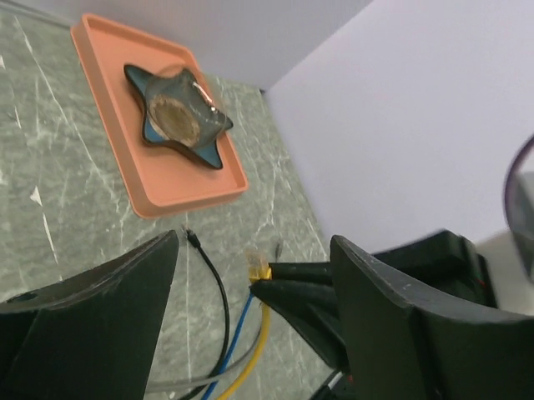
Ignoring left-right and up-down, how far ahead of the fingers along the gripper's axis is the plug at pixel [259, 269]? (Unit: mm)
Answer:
About 17 millimetres along the axis.
